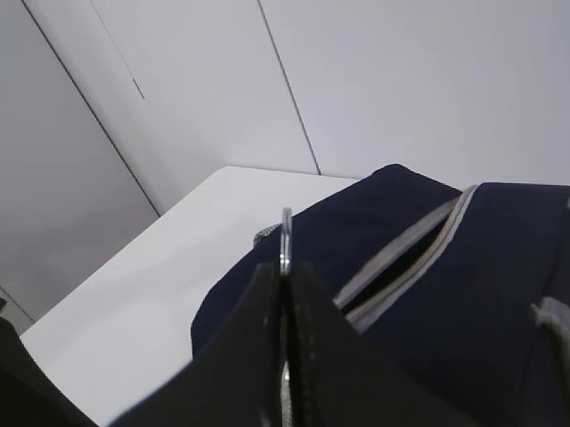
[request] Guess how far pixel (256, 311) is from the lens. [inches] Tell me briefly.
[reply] The estimated depth of pixel (256, 311) from the camera is 3.5 in.
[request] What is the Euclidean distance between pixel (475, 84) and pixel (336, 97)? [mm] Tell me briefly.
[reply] The real-world distance between pixel (475, 84) and pixel (336, 97) is approximately 195 mm.
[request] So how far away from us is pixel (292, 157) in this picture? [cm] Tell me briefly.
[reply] The distance between the lens and pixel (292, 157) is 77.7 cm.
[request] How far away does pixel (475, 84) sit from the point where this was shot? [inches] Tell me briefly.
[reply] Pixel (475, 84) sits 19.3 in from the camera.
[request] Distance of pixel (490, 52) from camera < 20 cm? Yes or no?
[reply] no
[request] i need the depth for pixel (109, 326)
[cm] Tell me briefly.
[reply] From the viewpoint of this photo, pixel (109, 326) is 58.9 cm away.
